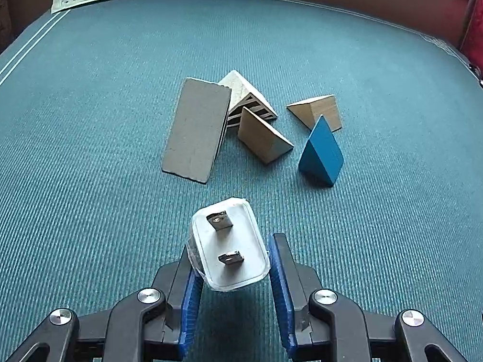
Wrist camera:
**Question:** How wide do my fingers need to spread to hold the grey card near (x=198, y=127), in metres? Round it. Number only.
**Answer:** 0.03

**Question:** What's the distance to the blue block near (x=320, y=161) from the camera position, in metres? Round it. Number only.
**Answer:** 0.18

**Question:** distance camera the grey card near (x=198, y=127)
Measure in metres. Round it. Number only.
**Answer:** 0.17

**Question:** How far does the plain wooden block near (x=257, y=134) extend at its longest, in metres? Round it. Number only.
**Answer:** 0.03

